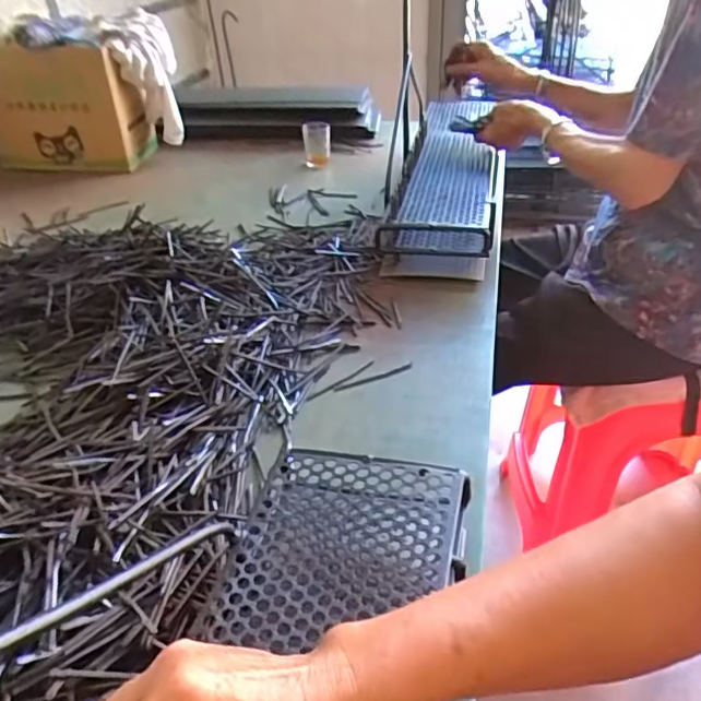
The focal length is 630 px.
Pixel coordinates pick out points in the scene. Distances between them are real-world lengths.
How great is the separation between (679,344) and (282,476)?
62.2 centimetres

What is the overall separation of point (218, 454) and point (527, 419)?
89.7cm

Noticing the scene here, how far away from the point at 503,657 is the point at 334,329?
0.533 metres

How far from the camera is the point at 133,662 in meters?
0.434

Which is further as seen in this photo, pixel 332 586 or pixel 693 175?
pixel 693 175

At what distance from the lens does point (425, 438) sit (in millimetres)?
618

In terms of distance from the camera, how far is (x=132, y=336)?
0.683m

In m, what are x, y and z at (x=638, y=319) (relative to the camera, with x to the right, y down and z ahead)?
(0.384, -0.042, 0.839)

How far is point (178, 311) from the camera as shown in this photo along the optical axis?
0.736 meters

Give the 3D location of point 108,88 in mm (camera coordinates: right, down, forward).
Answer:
(-494, -535, 1286)

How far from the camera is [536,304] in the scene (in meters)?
0.881

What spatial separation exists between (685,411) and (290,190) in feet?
2.547

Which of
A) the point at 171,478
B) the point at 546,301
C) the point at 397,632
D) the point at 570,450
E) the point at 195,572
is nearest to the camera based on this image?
the point at 397,632

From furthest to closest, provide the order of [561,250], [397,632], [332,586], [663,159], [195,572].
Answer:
1. [561,250]
2. [663,159]
3. [195,572]
4. [332,586]
5. [397,632]

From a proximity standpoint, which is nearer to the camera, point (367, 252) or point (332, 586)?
point (332, 586)

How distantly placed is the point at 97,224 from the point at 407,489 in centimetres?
91.7

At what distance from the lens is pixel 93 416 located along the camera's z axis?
0.607m

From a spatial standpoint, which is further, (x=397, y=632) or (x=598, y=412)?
(x=598, y=412)

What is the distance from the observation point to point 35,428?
2.064ft

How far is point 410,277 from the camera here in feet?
2.905

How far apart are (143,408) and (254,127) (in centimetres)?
105.7

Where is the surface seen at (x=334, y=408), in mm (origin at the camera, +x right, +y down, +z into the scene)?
(-16, 61, 655)

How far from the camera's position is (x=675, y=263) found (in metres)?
0.812
